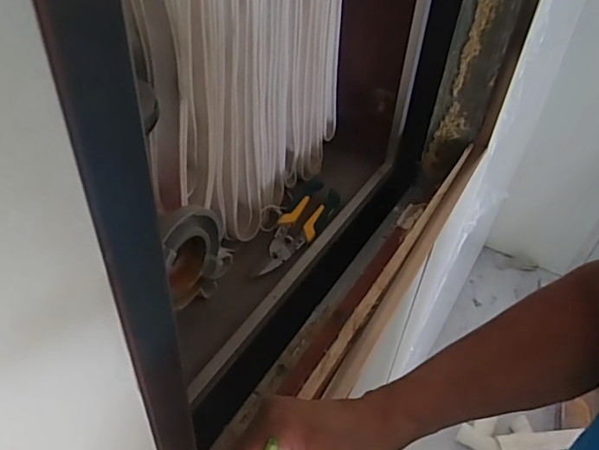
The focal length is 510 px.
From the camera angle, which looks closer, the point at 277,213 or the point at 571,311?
the point at 571,311

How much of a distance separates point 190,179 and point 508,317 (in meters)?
0.358

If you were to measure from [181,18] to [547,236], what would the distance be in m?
1.574

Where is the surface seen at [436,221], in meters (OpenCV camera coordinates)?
(0.174, -0.005, 0.650)

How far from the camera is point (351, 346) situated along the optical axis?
494mm

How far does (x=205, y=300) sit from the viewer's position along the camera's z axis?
0.643 m

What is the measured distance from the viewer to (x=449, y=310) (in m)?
1.690

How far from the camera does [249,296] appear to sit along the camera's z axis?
66.3 centimetres

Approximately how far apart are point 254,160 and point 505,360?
16.14 inches

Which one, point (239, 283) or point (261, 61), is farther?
point (239, 283)

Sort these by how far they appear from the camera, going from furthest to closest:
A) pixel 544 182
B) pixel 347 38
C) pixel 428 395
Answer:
1. pixel 544 182
2. pixel 347 38
3. pixel 428 395

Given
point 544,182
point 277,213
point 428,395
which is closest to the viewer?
point 428,395

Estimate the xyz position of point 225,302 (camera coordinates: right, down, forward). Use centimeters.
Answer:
(-9.4, 9.8, 64.9)

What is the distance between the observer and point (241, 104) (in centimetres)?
60.3

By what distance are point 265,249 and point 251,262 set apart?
0.032 metres

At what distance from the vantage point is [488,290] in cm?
170.7

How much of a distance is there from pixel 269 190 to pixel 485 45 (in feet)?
1.138

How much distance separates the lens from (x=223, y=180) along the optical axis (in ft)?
2.033

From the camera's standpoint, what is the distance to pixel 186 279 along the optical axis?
47.8 cm

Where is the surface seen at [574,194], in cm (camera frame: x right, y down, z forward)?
(85.9, -9.6, 159.9)

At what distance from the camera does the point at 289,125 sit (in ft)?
2.382

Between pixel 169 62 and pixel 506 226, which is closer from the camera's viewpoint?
pixel 169 62

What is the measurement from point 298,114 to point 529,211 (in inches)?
47.22
